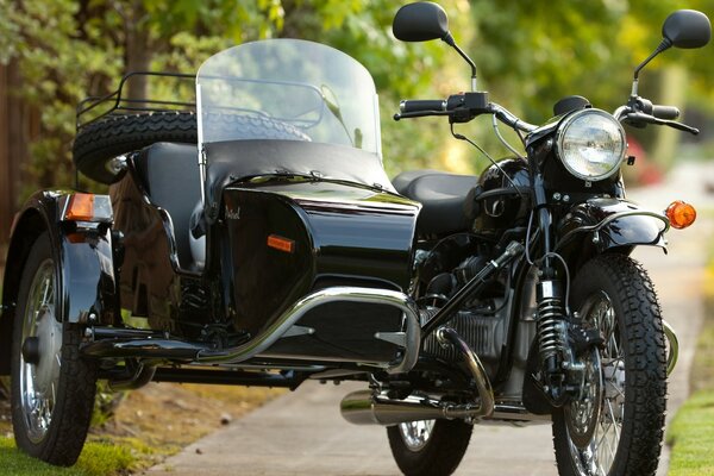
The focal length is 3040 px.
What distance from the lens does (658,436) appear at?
9.30 meters

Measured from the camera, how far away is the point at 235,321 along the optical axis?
34.9ft

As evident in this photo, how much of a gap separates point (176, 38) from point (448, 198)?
8.33m

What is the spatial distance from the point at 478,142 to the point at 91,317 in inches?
1080

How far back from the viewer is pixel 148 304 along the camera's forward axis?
12.1 metres

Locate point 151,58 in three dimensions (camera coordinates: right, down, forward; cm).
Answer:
(-133, -116, 1970)

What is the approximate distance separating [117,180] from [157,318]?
116 centimetres

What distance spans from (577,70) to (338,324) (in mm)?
45434

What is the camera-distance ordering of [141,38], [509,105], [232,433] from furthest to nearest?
[509,105], [141,38], [232,433]

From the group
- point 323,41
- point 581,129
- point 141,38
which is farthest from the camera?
point 323,41

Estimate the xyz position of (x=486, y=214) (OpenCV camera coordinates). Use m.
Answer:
(0.47, -0.09, 11.14)

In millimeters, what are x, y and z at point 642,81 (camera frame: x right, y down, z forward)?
(7383, -4054, 78687)

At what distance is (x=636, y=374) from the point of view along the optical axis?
30.3 feet

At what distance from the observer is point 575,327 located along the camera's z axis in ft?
32.4

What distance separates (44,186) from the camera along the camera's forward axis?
24.6 meters

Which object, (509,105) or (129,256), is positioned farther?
(509,105)

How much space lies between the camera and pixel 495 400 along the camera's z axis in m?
11.0

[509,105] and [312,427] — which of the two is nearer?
[312,427]

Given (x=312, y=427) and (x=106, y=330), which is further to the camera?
(x=312, y=427)

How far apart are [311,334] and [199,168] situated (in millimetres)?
1992

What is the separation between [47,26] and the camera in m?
22.5

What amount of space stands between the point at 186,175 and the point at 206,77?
41cm

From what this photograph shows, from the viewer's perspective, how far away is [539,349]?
32.9ft
